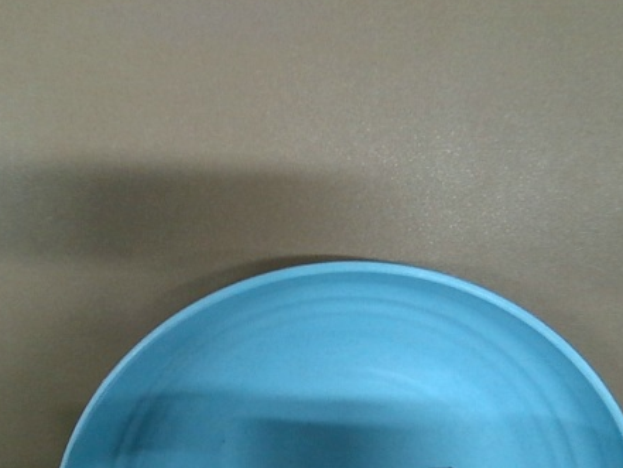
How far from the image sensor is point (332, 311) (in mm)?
185

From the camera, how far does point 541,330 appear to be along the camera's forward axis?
0.167 metres

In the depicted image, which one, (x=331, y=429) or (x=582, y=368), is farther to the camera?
(x=331, y=429)

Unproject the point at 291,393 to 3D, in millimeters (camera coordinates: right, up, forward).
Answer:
(-7, -57, 190)

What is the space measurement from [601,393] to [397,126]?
0.354 feet

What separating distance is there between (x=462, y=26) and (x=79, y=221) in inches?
5.74

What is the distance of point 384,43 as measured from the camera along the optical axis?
188 mm

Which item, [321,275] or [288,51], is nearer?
[321,275]

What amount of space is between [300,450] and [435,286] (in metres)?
0.078

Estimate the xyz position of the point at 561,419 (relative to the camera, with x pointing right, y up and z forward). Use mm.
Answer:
(86, -63, 183)

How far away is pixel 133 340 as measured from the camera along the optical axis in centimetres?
19.2

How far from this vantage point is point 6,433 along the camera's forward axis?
0.633 feet

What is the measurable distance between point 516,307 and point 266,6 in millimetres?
126

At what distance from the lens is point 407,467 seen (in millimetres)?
192

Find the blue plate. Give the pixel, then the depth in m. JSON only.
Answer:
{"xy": [413, 361], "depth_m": 0.189}

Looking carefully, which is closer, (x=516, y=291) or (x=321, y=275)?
(x=321, y=275)

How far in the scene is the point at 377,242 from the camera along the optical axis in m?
0.191

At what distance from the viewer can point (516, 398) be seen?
18.7cm
